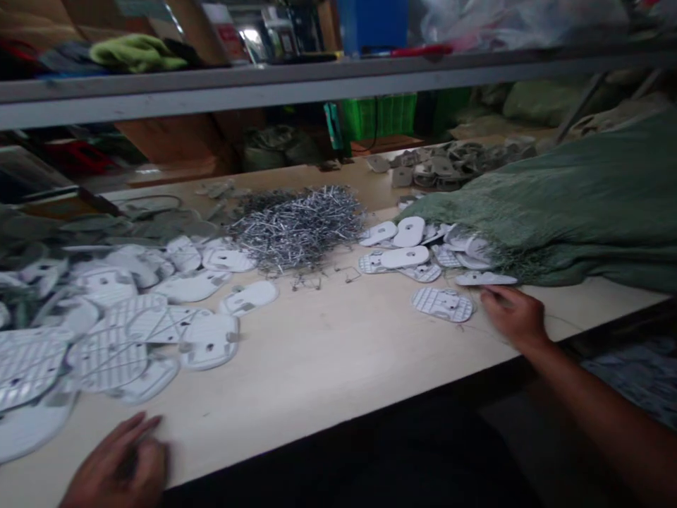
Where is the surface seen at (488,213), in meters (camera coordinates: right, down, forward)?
(0.337, -0.122, 0.458)

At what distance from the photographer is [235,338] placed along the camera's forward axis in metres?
0.455

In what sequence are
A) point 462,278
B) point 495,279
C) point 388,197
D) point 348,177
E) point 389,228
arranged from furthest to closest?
point 348,177, point 388,197, point 389,228, point 462,278, point 495,279

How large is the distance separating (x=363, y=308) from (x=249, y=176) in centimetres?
97.1

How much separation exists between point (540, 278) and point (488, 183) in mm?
374

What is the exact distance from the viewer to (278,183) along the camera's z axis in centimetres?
98.4

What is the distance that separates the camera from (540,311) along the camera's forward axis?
32.5 centimetres

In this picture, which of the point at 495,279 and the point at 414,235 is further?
the point at 414,235

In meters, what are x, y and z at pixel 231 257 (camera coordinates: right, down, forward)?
(-0.266, 0.011, 0.613)

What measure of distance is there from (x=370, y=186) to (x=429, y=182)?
0.755 feet

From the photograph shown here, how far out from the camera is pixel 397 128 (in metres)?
2.246

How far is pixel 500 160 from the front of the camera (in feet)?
2.524

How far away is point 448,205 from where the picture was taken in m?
0.560

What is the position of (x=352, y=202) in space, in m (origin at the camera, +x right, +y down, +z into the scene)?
(0.039, -0.175, 0.577)

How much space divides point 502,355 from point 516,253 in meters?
0.261

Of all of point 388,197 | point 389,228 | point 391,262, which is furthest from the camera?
point 388,197

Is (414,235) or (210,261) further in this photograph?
(210,261)

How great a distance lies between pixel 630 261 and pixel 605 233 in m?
0.115

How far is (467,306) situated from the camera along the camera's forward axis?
42.2 centimetres

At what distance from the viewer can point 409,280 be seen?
0.491 metres

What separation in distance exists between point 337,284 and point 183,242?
0.435 metres

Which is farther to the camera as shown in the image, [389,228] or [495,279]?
[389,228]

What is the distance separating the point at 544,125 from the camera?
61.13 inches
